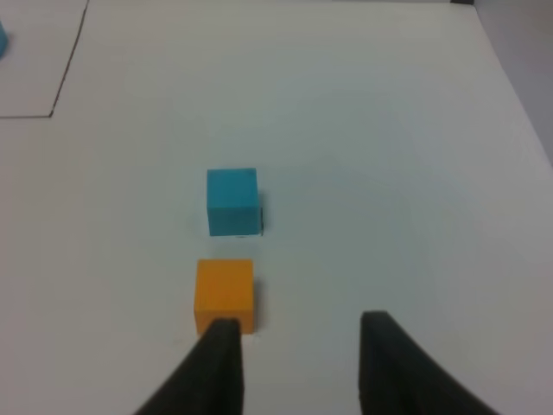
Input: How far forward along the tool axis does the blue block near <232, 201> sit relative to the gripper's fingertips?
(1) 80cm
(2) 47cm
(3) 28cm
(4) 16cm
Output: 3
Input: Sideways move to line up with the orange block near <225, 295>, please.
(1) left: 4cm
(2) right: 4cm
Output: 1
Input: How far sideways must you move the gripper to be aligned with the blue block near <232, 201>?
(1) right: 4cm
(2) left: 4cm
Output: 2
Input: After a 29cm push forward along its pointing axis, is the end effector still shy of the orange block near <225, 295>?
(1) Yes
(2) No
Output: 2
